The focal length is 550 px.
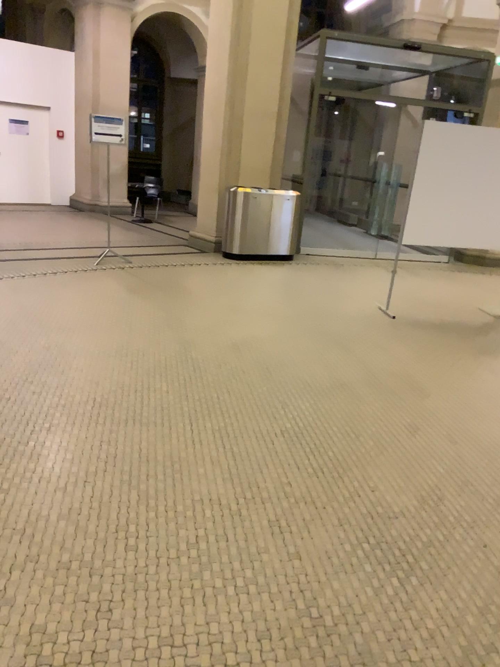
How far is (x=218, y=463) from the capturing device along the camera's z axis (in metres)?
2.74

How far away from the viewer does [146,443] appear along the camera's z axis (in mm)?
2863

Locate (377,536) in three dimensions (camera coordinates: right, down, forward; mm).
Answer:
(545, 891, 2328)

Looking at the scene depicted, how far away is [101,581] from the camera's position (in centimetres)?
194

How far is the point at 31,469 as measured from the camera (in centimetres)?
253

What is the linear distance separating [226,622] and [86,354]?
251 centimetres

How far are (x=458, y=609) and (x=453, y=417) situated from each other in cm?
170

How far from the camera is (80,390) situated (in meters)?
3.37

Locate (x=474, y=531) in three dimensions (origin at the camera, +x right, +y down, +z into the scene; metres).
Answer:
(0.99, 0.91, 2.43)

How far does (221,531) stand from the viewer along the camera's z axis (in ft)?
7.39

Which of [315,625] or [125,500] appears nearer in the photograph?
[315,625]

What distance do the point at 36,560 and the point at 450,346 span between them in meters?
3.91

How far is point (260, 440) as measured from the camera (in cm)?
301

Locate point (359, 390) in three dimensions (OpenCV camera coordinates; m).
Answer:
(0.76, 0.44, 3.77)

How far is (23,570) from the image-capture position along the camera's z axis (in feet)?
6.40

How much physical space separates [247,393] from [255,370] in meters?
0.41

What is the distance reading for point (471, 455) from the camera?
3.06 metres

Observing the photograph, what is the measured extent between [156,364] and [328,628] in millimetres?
2358

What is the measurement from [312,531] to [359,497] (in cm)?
37
